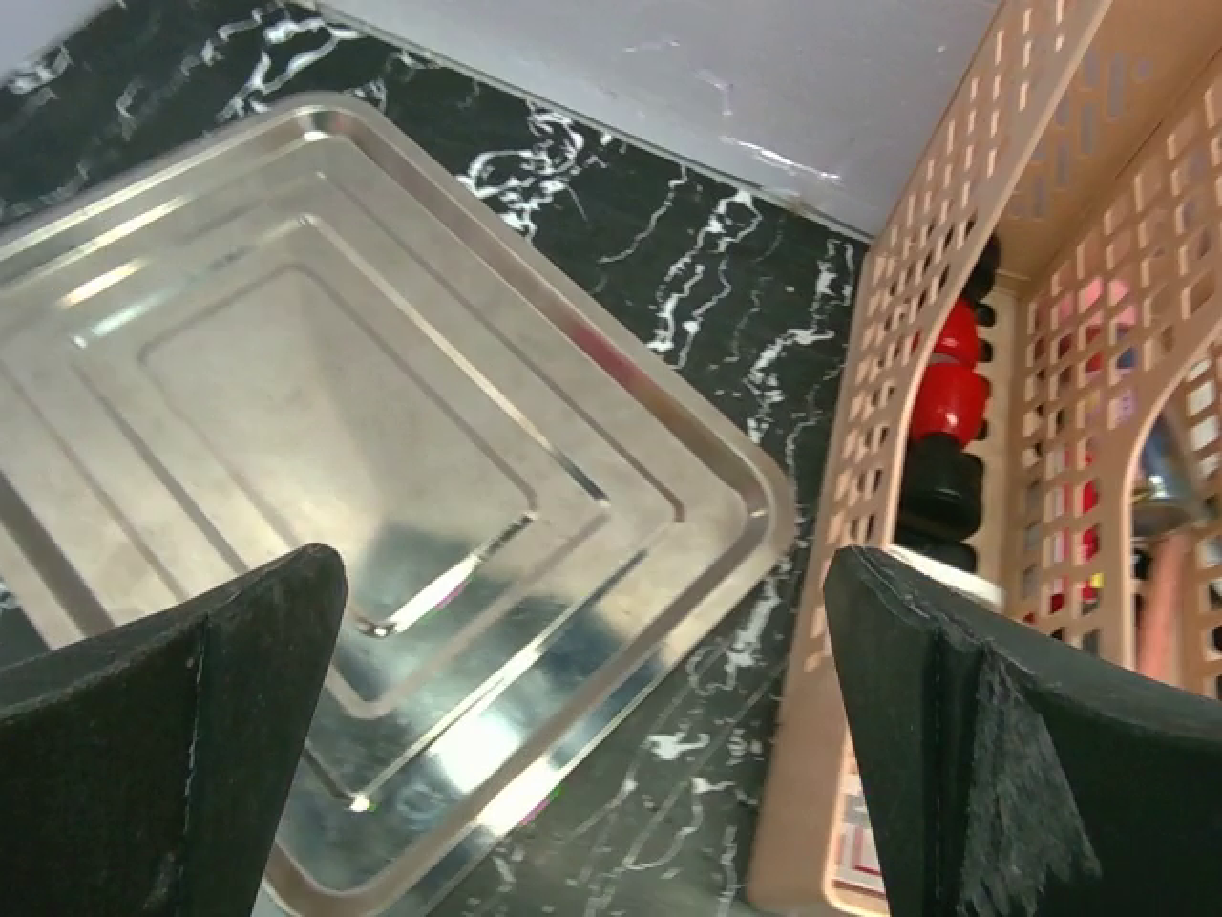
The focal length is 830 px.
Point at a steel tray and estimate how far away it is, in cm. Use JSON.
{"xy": [258, 362], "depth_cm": 36.9}
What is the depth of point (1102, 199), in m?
0.371
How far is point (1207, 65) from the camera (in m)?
0.315
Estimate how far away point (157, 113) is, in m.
0.433
